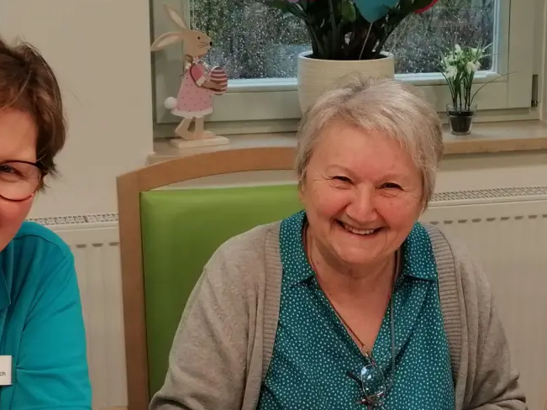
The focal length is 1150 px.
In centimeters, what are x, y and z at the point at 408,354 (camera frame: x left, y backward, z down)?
(-21, -176, 23)

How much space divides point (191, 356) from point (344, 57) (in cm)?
131

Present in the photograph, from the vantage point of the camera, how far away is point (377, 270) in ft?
5.88

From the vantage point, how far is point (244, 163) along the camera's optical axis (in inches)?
78.7

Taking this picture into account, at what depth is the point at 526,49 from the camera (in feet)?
10.3

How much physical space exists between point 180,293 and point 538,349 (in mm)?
1327

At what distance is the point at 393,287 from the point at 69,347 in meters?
0.54

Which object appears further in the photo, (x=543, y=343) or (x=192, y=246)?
(x=543, y=343)

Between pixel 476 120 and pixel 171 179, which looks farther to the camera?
pixel 476 120

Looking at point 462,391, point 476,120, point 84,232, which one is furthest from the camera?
point 476,120

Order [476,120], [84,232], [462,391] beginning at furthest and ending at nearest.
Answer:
1. [476,120]
2. [84,232]
3. [462,391]

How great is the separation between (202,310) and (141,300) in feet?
0.76

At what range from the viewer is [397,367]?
1751 millimetres

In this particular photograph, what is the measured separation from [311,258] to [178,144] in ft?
3.64

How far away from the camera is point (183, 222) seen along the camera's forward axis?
6.30 feet

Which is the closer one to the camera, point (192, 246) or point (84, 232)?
point (192, 246)

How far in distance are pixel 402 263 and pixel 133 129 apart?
108cm

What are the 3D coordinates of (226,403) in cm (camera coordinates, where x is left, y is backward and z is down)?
(7, -172, 30)

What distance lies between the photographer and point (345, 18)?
275cm

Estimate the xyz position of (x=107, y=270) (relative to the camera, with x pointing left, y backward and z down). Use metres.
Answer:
(0.38, -2.64, 0.15)

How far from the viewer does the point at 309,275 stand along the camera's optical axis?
1745 mm

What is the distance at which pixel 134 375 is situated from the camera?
1.93 meters

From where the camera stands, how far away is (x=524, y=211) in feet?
9.28
